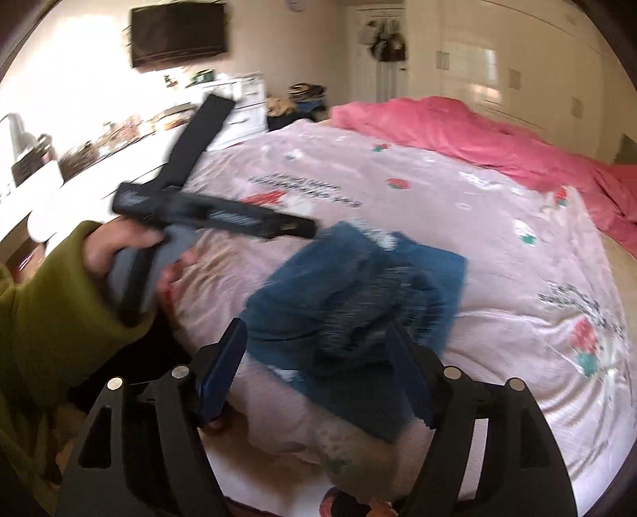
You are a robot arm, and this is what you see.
### What's the range from the camera to the point at (252,57)?
A) 58.9 inches
B) 39.7 inches
A

### How much distance separates the camera from the point at (440,353)?
A) 10.7 inches
B) 7.6 inches
C) 15.1 inches
B

### In this picture, how far from the camera is the point at (502,230)?
A) 14.0 inches
B) 4.3 inches
C) 9.4 inches
D) 6.4 inches
A

### Say the depth of the point at (337,364).
A) 2.5 inches
B) 4.3 inches
C) 7.5 inches
D) 1.4 inches
C

### Please estimate how far the point at (502,230) lies from the point at (219,321).
A) 11.6 inches
B) 19.1 inches
C) 7.0 inches
D) 31.5 inches
B

### Does the point at (219,321) lie farther from the camera than the point at (255,102)?
A) Yes
B) No
B

### Let me check the distance from the point at (251,242) to the point at (255,102).
A) 117.0 inches
B) 219.2 inches
C) 33.3 inches
D) 62.4 inches
D

### I want to know how far the point at (251,242) is from the camera.
A) 3.6 inches
B) 13.5 inches
C) 6.9 inches
B

